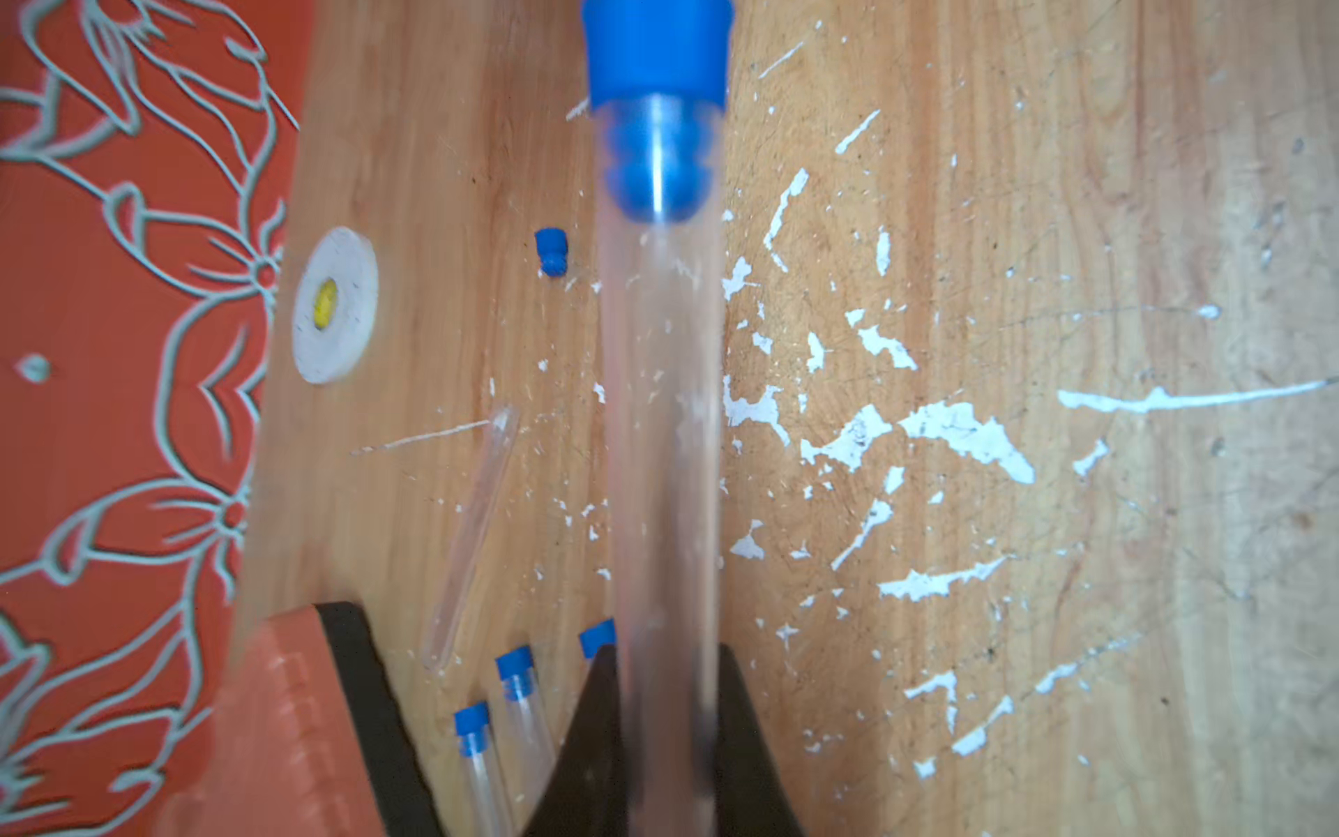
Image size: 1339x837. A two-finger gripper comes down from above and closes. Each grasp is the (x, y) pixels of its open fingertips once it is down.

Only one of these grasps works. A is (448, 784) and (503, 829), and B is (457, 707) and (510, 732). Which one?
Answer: B

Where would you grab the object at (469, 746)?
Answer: [[450, 690], [517, 757]]

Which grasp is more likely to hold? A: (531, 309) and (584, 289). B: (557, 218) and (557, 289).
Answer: B

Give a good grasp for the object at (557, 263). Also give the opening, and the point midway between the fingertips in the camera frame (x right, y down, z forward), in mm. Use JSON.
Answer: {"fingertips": [[536, 264], [583, 241]], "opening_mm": 35, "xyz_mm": [-64, -77, 253]}

